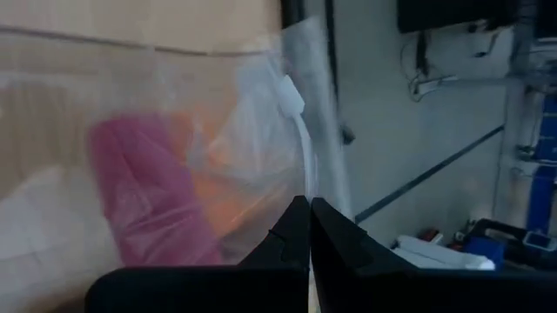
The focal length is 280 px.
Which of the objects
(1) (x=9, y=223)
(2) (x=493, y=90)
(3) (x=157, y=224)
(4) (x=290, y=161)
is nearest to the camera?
(1) (x=9, y=223)

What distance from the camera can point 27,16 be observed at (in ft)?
0.541

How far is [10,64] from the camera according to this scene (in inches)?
6.45

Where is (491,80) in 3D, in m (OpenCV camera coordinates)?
(1.515, -0.557, 2.009)

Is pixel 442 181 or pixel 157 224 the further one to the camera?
pixel 442 181

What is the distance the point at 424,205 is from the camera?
244.5 centimetres

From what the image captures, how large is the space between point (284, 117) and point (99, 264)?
0.671ft

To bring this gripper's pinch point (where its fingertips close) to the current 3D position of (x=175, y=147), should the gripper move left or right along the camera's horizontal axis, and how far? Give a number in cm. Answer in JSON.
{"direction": "left", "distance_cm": 9.7}

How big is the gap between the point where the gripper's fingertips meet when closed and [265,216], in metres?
0.199

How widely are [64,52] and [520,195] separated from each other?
5412 millimetres

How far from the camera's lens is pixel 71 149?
7.38 inches

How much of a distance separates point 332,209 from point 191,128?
180 mm

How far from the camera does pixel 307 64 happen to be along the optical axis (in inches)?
12.06

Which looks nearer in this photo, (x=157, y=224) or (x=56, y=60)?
(x=56, y=60)

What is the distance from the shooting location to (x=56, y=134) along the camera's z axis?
0.594ft

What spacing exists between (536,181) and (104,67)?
17.601 ft

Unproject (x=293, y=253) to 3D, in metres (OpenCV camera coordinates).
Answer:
(0.003, 0.021, 0.062)

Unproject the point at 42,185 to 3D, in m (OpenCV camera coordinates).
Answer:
(-0.154, 0.018, 0.180)

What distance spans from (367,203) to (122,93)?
1.846m

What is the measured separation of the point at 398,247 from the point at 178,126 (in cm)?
232.8

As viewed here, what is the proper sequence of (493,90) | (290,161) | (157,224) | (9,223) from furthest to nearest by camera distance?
(493,90) → (290,161) → (157,224) → (9,223)

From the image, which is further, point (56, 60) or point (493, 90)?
point (493, 90)

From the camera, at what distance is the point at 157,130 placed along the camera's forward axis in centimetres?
21.9

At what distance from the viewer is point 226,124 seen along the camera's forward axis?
0.259 m

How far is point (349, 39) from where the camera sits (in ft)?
4.956

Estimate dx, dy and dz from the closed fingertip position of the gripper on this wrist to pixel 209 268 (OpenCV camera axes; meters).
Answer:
(-0.020, -0.005, -0.074)

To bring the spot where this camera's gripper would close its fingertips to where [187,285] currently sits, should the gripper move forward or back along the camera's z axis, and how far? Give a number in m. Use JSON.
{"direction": "back", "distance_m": 0.074}
